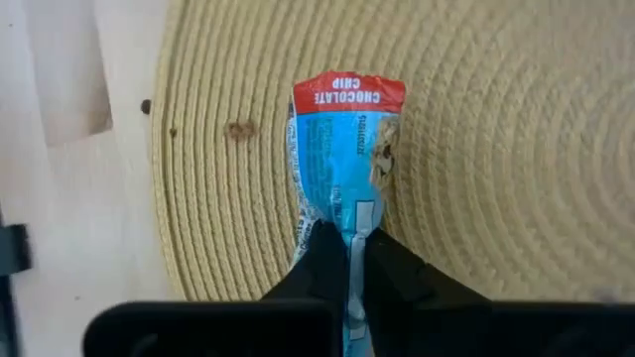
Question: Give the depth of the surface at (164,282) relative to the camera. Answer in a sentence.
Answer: The depth of the surface at (164,282) is 12.9 cm.

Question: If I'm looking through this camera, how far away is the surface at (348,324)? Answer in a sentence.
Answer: The surface at (348,324) lies at roughly 8.6 cm from the camera.

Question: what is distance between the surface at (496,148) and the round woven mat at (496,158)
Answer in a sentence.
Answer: The direct distance between the surface at (496,148) and the round woven mat at (496,158) works out to 0.3 cm.

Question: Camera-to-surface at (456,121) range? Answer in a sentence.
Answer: Relative to the camera, the surface at (456,121) sits at a depth of 9.4 cm.

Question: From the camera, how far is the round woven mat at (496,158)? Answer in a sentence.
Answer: Seen from the camera, the round woven mat at (496,158) lies at a depth of 9.2 cm.

